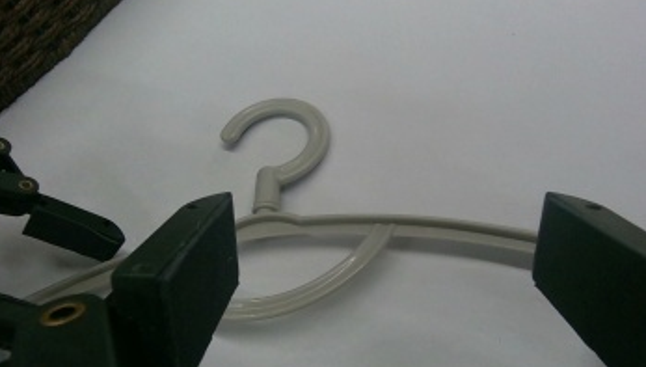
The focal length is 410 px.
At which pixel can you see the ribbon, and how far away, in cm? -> Not in frame.
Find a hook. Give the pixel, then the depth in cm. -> (317, 136), 24 cm
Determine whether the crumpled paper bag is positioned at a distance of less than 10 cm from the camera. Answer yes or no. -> Not in this picture.
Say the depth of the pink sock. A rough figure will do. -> Not in the image.
